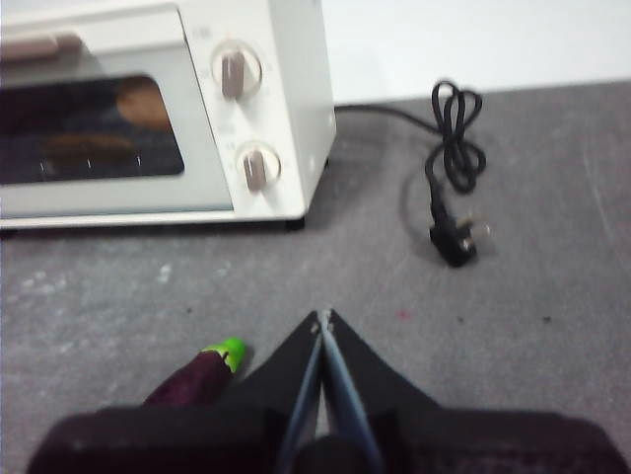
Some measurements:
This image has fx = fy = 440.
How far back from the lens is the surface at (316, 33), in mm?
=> 436 mm
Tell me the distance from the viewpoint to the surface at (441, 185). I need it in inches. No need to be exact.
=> 18 in
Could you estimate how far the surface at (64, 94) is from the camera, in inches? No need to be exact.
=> 14 in
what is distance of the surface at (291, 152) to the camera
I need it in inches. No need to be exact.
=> 14 in
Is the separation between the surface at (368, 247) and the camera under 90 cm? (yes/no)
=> yes
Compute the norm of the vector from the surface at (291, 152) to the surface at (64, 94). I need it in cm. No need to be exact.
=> 18 cm
